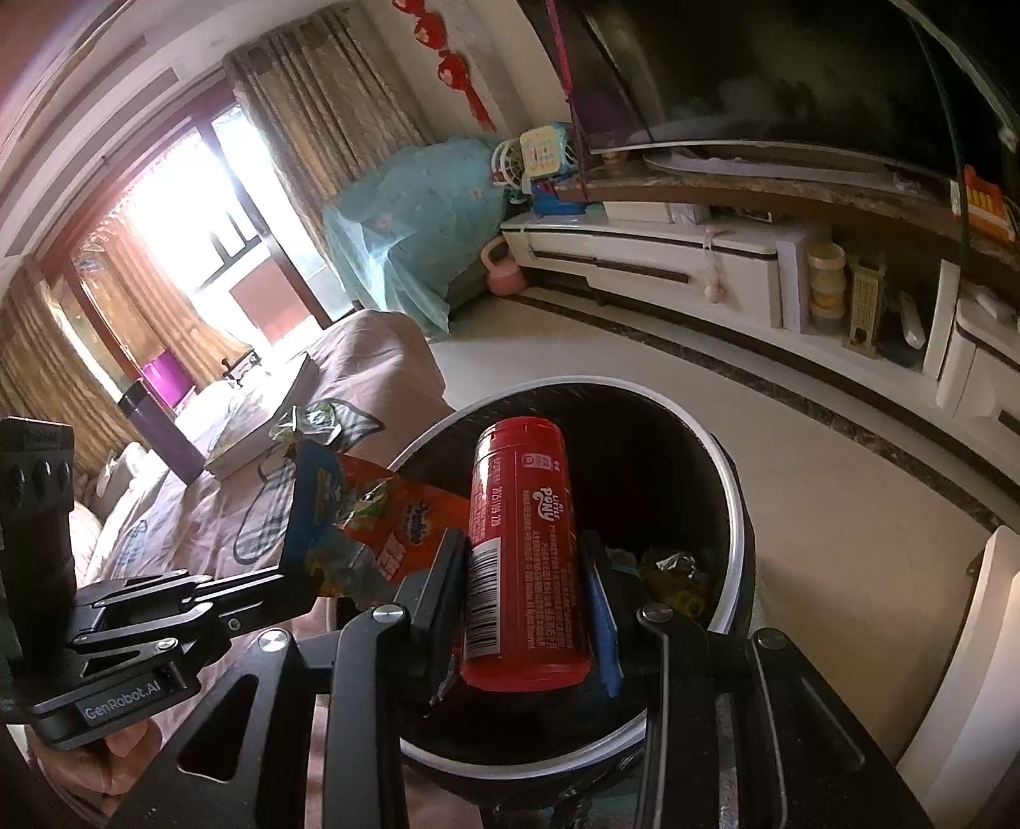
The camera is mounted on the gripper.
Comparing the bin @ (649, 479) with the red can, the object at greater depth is the bin.
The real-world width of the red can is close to 0.030 metres.
